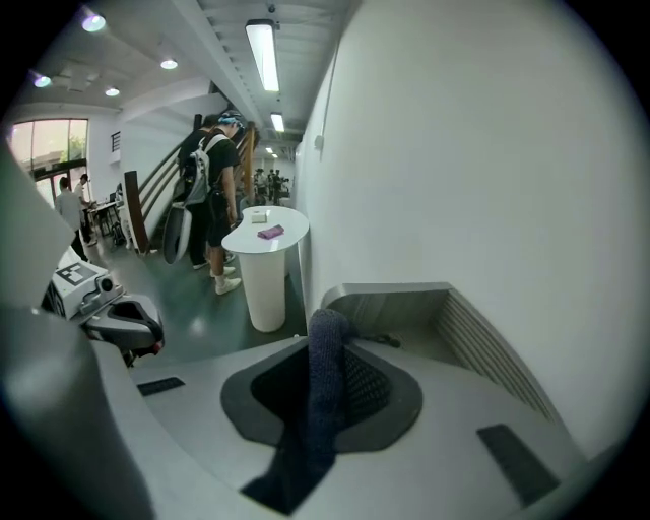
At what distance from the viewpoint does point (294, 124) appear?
2.809 m

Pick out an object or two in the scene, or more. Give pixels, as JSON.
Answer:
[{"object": "cloth", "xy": [322, 397]}]

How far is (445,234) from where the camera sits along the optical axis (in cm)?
14.2

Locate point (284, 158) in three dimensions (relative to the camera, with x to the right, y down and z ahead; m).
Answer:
(-1.293, -3.191, 4.233)

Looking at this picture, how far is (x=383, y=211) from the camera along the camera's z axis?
0.861ft

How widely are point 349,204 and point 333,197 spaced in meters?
0.190

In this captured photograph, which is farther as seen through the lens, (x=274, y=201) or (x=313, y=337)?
(x=274, y=201)

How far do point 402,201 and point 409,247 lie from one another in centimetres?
7.2

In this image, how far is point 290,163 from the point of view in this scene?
14.176 ft

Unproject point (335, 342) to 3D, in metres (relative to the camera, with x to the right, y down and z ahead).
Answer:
(0.006, 0.050, 0.086)

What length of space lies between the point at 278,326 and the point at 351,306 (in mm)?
1240

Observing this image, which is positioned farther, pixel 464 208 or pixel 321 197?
pixel 321 197

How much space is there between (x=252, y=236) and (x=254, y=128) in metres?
3.671

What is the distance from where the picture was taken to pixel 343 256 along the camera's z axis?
0.466 metres

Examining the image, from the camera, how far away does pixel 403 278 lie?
214mm

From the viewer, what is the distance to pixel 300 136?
341.1 cm

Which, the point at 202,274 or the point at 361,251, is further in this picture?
the point at 202,274

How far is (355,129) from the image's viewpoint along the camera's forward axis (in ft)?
1.190
